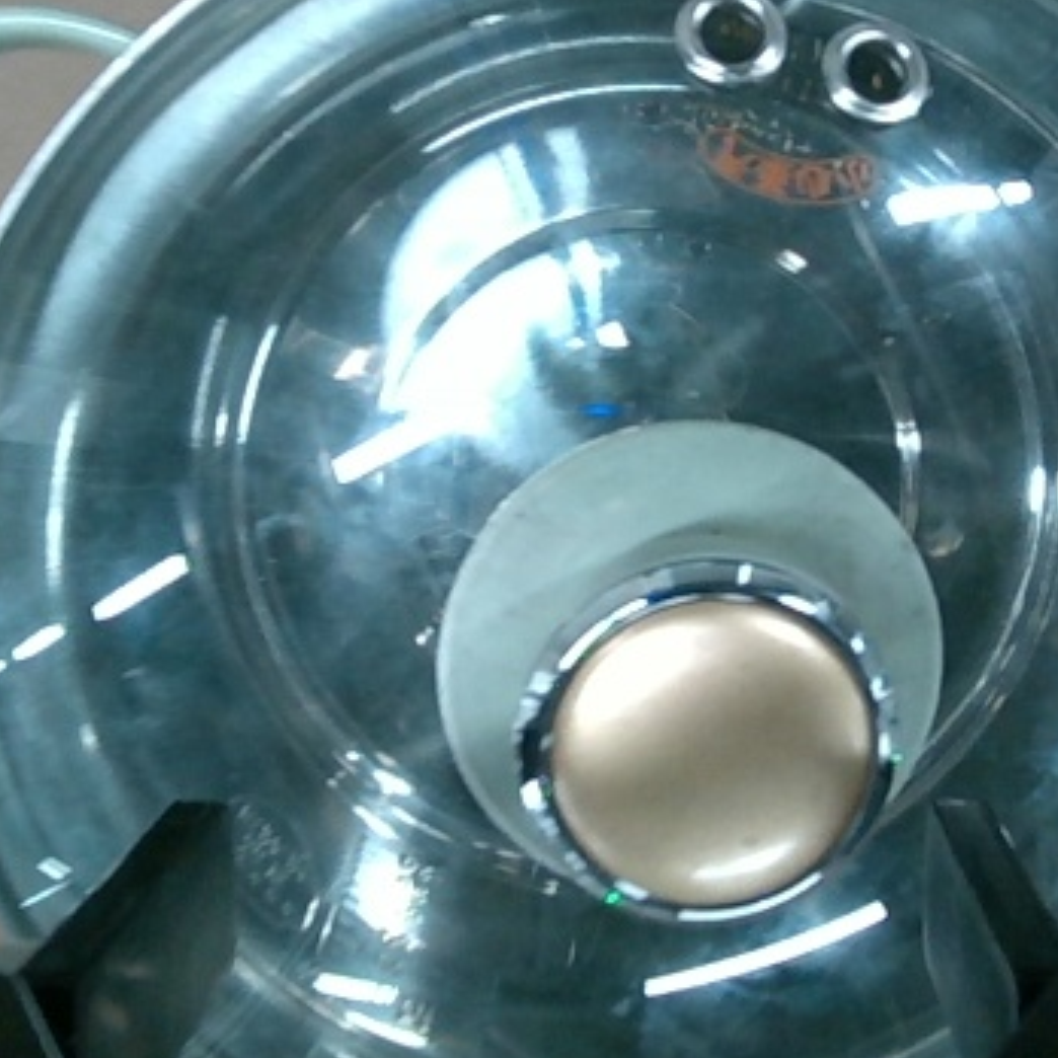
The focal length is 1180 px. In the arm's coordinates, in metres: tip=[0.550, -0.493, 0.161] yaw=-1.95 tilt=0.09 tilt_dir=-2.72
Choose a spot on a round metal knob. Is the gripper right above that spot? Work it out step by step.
Round metal knob: pixel (700, 749)
Going straight down, the gripper lands at: (583, 826)
Error right in the image ≈ 0.014 m
Error up in the image ≈ 0.024 m
Image right, in the arm's axes = (cos(yaw), sin(yaw)) = (cos(-1.95), sin(-1.95)) = (-0.370, -0.929)
Image up, in the arm's axes = (-sin(yaw), cos(yaw)) = (0.929, -0.370)
Move = error right × image right + error up × image up = 0.014 × (-0.370, -0.929) + 0.024 × (0.929, -0.370) = (0.017, -0.022) m
Goal = tip + move = (0.550, -0.493) + (0.017, -0.022) = (0.567, -0.515) m
Length of the move = √(0.017² + (-0.022)²) = 0.028 m
Lined up (within 0.02 m)? 0.028 ≥ 0.02, so no
